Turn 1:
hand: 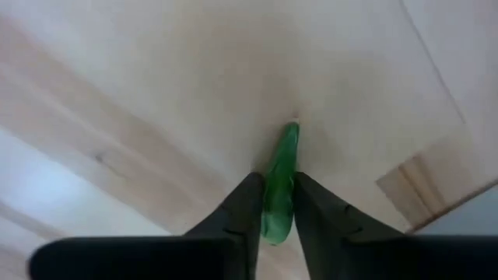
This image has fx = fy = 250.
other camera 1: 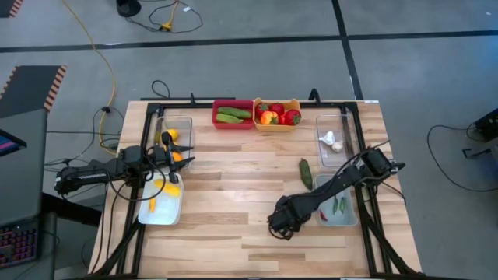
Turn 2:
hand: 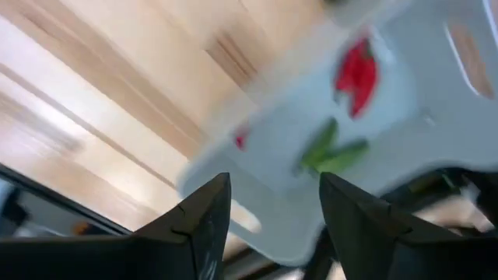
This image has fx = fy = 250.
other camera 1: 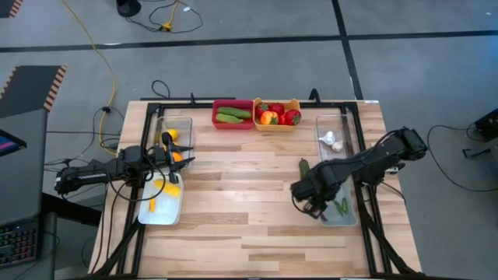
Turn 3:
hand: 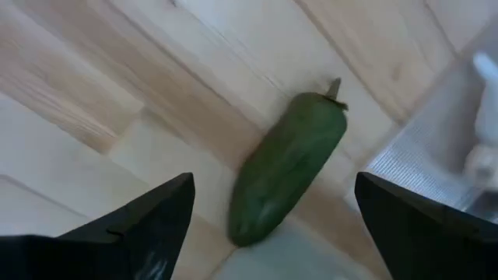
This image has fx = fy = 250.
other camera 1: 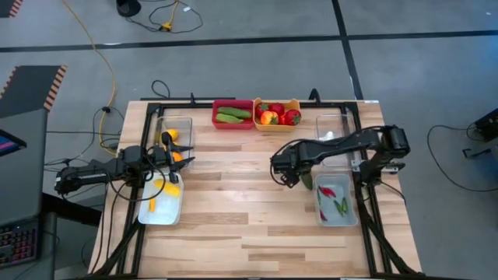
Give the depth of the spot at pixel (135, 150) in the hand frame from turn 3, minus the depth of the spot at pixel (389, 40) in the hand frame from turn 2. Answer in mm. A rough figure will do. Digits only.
-26
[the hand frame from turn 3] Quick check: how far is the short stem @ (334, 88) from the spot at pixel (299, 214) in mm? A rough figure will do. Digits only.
104
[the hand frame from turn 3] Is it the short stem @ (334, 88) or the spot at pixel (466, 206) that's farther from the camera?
spot at pixel (466, 206)
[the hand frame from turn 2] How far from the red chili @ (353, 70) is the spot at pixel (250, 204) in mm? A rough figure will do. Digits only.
143
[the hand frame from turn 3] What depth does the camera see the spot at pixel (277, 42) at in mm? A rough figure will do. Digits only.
166
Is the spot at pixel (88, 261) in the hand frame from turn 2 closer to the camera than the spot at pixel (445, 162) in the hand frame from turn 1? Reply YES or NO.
YES
